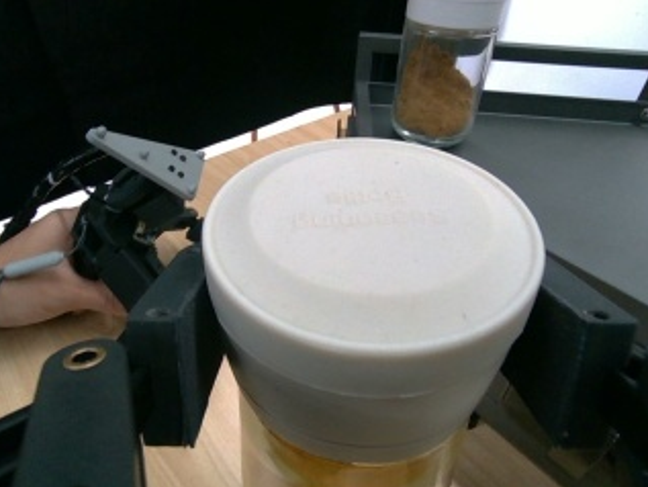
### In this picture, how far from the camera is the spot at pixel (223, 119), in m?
Approximately 1.276 meters.

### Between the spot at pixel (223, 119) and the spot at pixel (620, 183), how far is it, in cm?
About 115.1 centimeters apart.

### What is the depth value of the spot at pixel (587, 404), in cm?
7.4 centimeters.

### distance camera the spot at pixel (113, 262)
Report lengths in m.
About 0.250 meters.

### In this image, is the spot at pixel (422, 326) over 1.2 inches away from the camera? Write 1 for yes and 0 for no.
1

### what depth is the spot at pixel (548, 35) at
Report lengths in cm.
It's 179.6 centimeters away.

